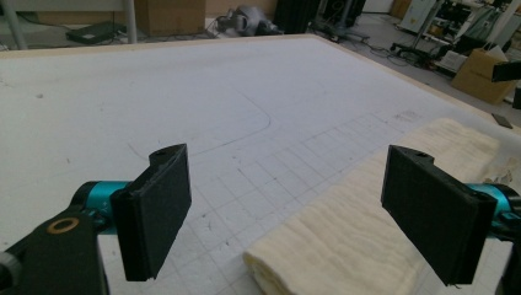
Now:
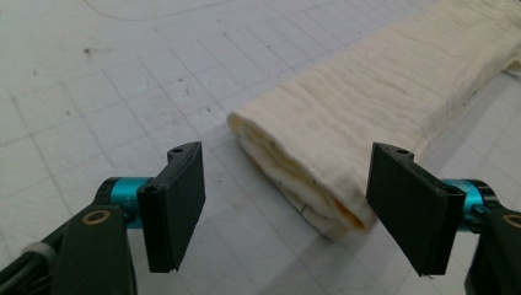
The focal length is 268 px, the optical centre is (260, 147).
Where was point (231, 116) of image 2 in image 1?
[245, 254]
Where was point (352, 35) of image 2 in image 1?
[344, 161]
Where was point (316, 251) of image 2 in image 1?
out of view
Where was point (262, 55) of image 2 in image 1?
[270, 187]
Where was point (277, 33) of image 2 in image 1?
[281, 165]
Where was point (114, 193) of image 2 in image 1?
on the gripper
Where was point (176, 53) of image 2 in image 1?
[200, 190]
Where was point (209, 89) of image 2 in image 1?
[227, 223]
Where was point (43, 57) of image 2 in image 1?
hidden
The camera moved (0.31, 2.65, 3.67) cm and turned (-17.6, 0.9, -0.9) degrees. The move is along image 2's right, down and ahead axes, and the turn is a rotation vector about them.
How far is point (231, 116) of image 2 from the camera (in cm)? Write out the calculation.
Same point in image 1: (245, 254)
Lens distortion: small
Without the rotation = (245, 254) rotated by (17.6, -0.9, 0.9) degrees = (241, 166)
Disparity in y = 166 − 116 = 50 px
Pixels from centre = 166 − 147 = 19 px
Depth = (focal length × move down − pixels from centre × move ahead) / disparity = (268 × 2.65 − 19 × 3.67) / 50 = (710.2 − 69.73) / 50 = 640.47 / 50 = 12.8 cm
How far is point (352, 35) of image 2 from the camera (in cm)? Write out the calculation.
Same point in image 1: (344, 161)
Lens distortion: small
Without the rotation = (344, 161) rotated by (17.6, -0.9, 0.9) degrees = (342, 79)
Disparity in y = 79 − 35 = 44 px
Pixels from centre = 79 − 147 = -68 px
Depth = (focal length × move down − pixels from centre × move ahead) / disparity = (268 × 2.65 − (-68) × 3.67) / 44 = (710.2 − (-249.56)) / 44 = 959.76 / 44 = 21.8 cm
